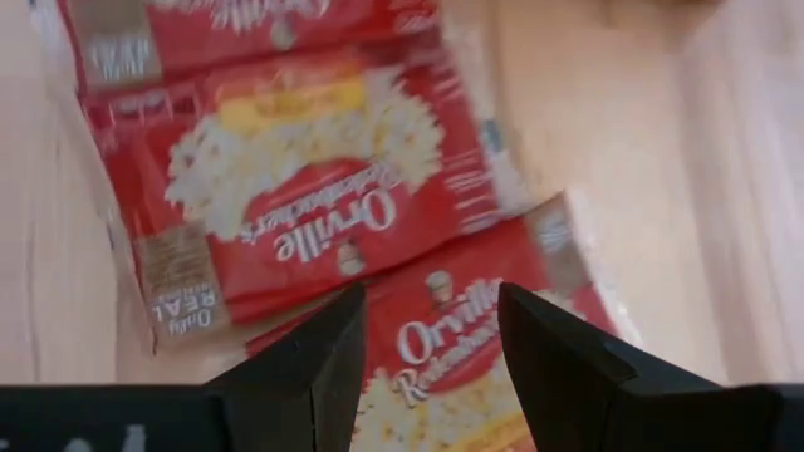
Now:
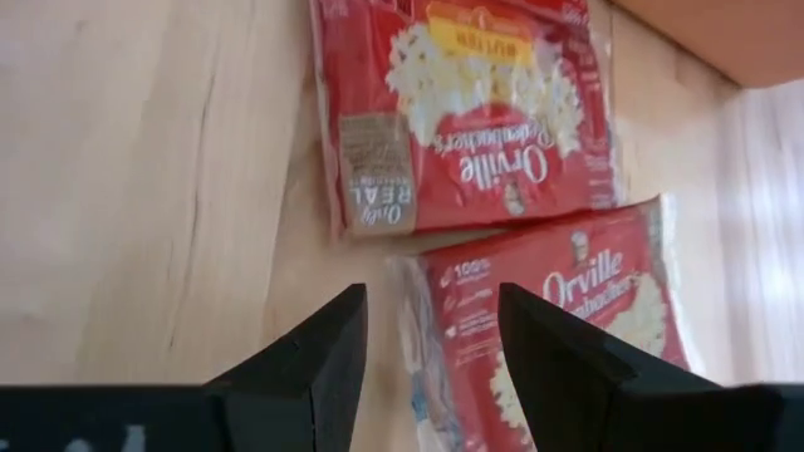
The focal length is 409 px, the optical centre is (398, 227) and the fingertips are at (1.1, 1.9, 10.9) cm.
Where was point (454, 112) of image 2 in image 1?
[263, 192]
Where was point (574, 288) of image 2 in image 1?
[443, 330]
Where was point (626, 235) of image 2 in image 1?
[505, 256]
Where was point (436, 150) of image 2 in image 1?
[244, 239]
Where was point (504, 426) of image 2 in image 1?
out of view
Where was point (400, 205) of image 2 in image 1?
[207, 308]
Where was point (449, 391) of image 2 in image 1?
out of view
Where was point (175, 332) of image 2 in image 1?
out of view
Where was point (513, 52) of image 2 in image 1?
[334, 98]
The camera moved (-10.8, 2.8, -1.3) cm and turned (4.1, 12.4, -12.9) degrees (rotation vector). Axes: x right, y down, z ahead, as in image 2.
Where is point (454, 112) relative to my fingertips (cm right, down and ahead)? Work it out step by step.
Match in image 1: (263, 192)
Lens distortion: small
Without the rotation = (263, 192) rotated by (-4.1, -12.4, 12.9) degrees = (167, 177)
Shift in x = 167 − 454 = -287 px
Pixels from centre = 167 − 398 = -231 px
Depth = (focal length × move right − pixels from centre × move ahead) / shift = (409 × (-10.8) − (-231) × (-1.3)) / (-287) = (-4417.2 − 300.3) / (-287) = -4717.5 / (-287) = 16.4 cm
Right of the camera = (x − centre x) × depth / focal length = (454 − 398) × 16.4 / 409 = 2.2 cm
Down from the camera = (y − centre y) × depth / focal length = (112 − 227) × 16.4 / 409 = -4.6 cm
From the fingertips = (right, down, depth) − fingertips = (2.2, -4.6, 16.4) − (1.1, 1.9, 10.9) = (1.1, -6.5, 5.5) cm
Is that point where the fingertips would close? no
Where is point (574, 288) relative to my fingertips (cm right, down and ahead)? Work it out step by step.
Match in image 1: (443, 330)
Lens distortion: small
Without the rotation = (443, 330) rotated by (-4.1, -12.4, 12.9) degrees = (327, 360)
Shift in x = 327 − 574 = -247 px
Pixels from centre = 327 − 398 = -71 px
Depth = (focal length × move right − pixels from centre × move ahead) / shift = (409 × (-10.8) − (-71) × (-1.3)) / (-247) = (-4417.2 − 92.3) / (-247) = -4509.5 / (-247) = 18.3 cm
Right of the camera = (x − centre x) × depth / focal length = (574 − 398) × 18.3 / 409 = 7.9 cm
Down from the camera = (y − centre y) × depth / focal length = (288 − 227) × 18.3 / 409 = 2.7 cm
From the fingertips = (right, down, depth) − fingertips = (7.9, 2.7, 18.3) − (1.1, 1.9, 10.9) = (6.8, 0.8, 7.4) cm
Is that point where the fingertips would close? no
